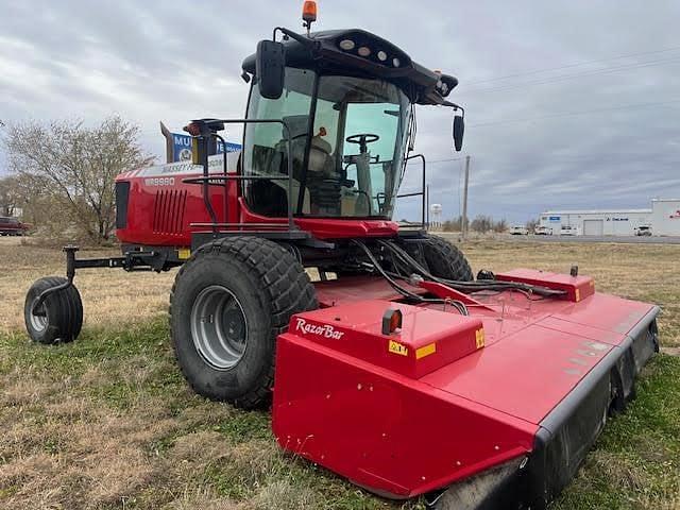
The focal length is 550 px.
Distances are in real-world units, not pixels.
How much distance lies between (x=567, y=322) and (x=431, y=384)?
148 centimetres

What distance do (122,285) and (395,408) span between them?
319 inches

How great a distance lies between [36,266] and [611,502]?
15.4 m

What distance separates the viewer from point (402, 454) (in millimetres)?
2146

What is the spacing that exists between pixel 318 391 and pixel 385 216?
2254 millimetres

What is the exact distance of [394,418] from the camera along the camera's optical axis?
7.11 ft

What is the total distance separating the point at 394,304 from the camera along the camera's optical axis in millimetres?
2797

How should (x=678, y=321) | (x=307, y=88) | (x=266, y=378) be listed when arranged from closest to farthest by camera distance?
(x=266, y=378) → (x=307, y=88) → (x=678, y=321)

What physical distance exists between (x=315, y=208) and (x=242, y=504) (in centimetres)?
216

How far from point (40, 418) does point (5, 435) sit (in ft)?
0.82

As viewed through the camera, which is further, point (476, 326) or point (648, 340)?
point (648, 340)

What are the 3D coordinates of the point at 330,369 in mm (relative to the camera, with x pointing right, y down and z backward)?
(-40, 502, -2406)

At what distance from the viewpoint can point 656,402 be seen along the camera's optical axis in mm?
3346

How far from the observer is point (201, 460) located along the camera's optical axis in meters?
2.63

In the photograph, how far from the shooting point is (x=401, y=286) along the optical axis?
402 cm

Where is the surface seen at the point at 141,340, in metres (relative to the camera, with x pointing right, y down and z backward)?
(-1.83, 0.79, -5.05)

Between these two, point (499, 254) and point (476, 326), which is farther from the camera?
point (499, 254)

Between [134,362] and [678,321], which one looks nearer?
[134,362]

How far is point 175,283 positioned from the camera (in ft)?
12.0

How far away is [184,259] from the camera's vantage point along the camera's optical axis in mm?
4746

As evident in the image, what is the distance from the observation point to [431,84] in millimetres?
4234

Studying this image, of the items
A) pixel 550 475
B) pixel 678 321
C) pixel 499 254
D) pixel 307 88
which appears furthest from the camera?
pixel 499 254

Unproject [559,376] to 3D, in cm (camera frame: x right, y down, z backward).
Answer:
(95, 52, -236)
